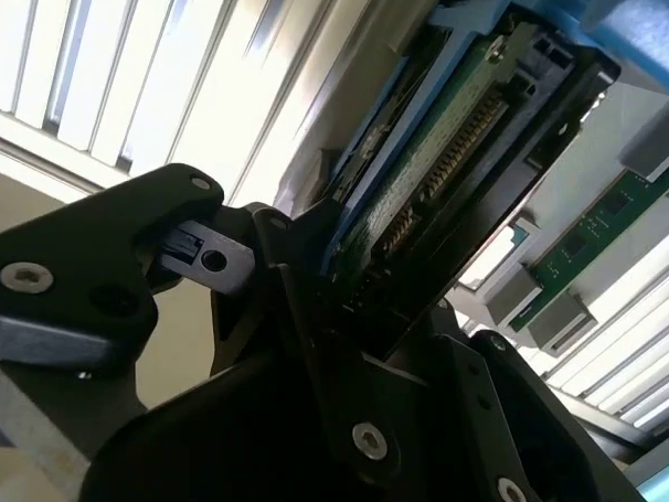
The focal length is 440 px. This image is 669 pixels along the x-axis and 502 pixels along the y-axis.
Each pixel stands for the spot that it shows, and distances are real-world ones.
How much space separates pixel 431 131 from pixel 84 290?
9.0cm

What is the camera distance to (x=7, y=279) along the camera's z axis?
0.065 meters

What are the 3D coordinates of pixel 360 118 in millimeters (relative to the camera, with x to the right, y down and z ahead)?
(13, -67, 222)

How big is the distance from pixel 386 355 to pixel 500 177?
0.051 metres

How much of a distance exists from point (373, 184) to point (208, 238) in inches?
2.14

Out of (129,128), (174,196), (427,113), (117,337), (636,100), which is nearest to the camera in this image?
(117,337)

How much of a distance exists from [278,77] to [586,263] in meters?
0.191

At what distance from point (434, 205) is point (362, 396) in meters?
0.051

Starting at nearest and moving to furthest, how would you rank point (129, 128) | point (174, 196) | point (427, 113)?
point (174, 196)
point (427, 113)
point (129, 128)

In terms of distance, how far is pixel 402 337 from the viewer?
0.111 metres

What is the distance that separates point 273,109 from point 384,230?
0.145 metres

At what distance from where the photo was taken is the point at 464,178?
0.325 feet

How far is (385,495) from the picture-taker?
62mm

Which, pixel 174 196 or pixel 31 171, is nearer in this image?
pixel 174 196

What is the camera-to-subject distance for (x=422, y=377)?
0.104m

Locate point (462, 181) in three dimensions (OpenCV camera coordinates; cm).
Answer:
(2.9, -1.6, 9.9)

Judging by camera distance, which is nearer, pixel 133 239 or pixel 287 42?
pixel 133 239

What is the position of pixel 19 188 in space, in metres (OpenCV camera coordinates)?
(-0.197, -0.039, 0.271)

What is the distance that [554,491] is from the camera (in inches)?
3.43

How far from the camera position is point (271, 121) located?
9.34 inches

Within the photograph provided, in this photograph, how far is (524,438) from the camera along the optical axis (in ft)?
0.320

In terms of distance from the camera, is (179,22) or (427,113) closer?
(427,113)

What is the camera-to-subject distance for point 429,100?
0.124 meters
